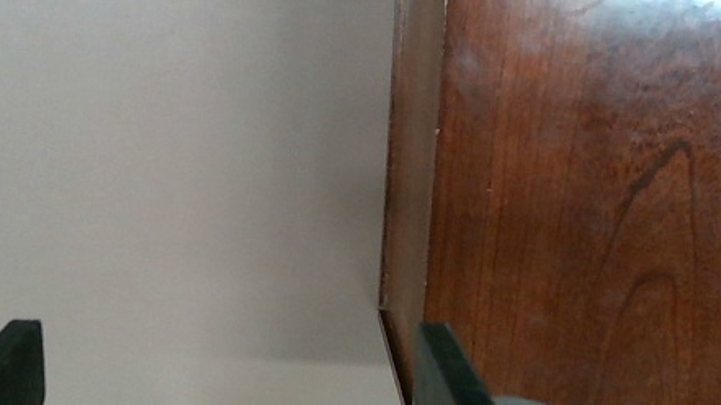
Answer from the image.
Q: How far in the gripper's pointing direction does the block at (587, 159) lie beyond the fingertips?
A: around 24.8 cm
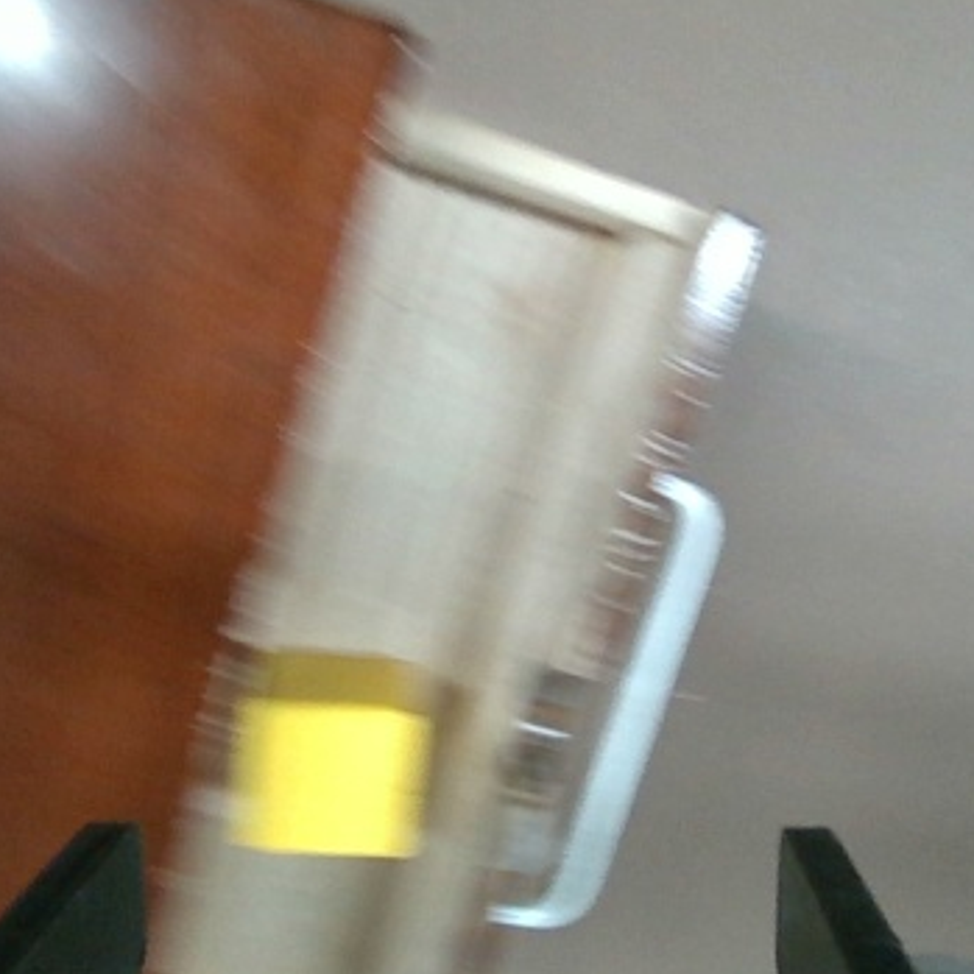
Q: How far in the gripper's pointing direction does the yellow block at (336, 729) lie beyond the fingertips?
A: around 17.9 cm
